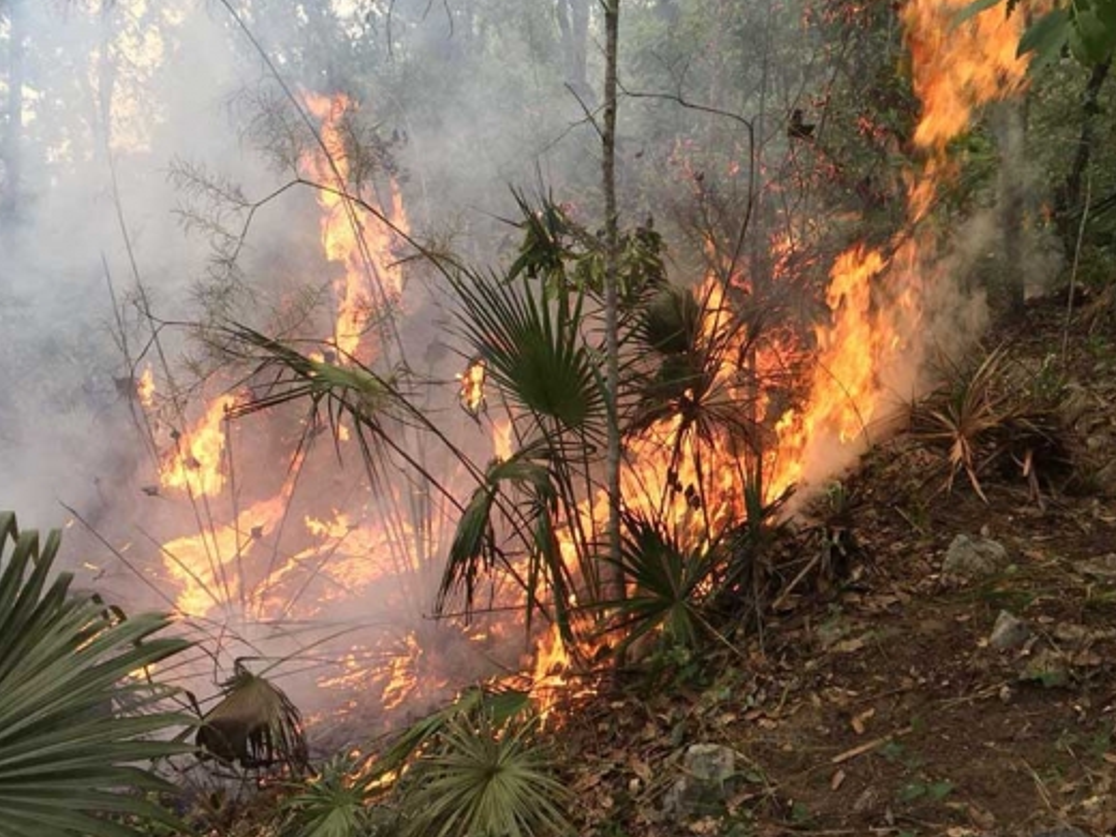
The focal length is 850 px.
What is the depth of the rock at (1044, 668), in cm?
286.9
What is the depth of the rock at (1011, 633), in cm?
304.7
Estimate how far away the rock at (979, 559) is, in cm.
355.1
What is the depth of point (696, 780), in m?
2.854
